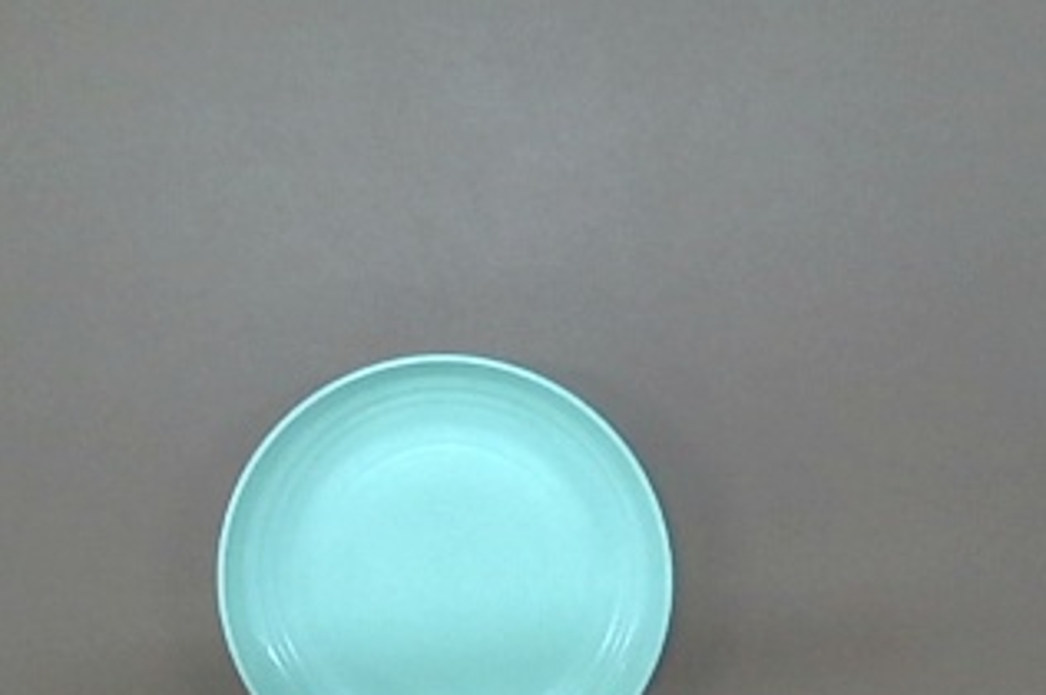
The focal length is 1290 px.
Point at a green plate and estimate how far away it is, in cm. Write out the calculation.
Pixel: (445, 544)
Edge pixels: (220, 579), (670, 579)
Span in pixels = 670 - 220 = 450 px
Physical span ~ 19.6 cm
Distance = focal length * physical span / span in pixels = 1290 * 19.6 / 450 = 56.2 cm
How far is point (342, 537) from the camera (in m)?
0.57
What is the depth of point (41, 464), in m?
0.58
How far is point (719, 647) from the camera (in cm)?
58.5
